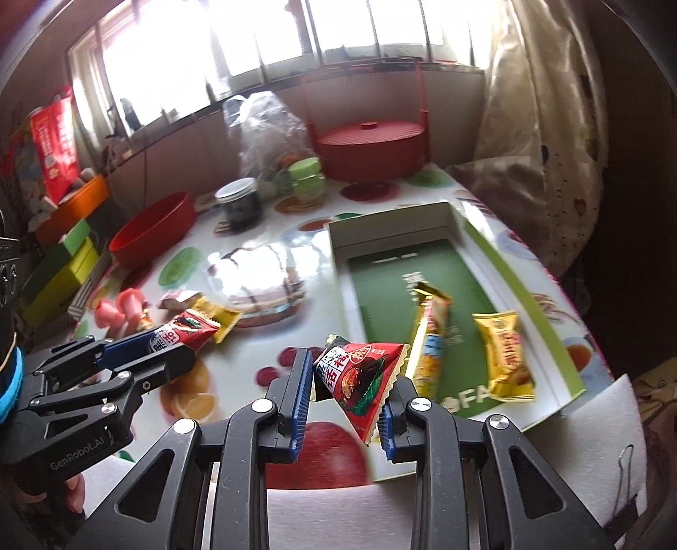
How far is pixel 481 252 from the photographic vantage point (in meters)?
0.227

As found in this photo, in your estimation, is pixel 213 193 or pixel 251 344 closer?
pixel 251 344

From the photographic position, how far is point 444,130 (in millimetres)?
561

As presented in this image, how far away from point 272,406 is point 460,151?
0.759 metres

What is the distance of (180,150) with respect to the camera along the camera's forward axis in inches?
20.37

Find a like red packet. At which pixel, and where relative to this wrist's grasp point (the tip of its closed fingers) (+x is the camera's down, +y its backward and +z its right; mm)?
[359, 381], offset (-2, 38, 7)

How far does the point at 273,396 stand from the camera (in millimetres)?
86

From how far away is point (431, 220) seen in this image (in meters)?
0.282

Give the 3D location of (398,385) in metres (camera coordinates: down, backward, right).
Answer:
(0.036, -0.091, 0.023)

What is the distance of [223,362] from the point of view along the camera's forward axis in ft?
0.719

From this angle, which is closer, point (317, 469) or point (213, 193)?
point (317, 469)

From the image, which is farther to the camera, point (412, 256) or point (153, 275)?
point (153, 275)

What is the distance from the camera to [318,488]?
0.441 feet

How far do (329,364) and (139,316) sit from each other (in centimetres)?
30.8

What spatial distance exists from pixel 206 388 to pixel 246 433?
6.82 inches

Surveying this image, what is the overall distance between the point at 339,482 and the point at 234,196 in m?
0.390

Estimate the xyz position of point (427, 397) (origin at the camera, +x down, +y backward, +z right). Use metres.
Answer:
(0.069, -0.147, 0.057)

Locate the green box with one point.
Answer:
(339, 271)

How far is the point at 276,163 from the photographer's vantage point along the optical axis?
1.433ft
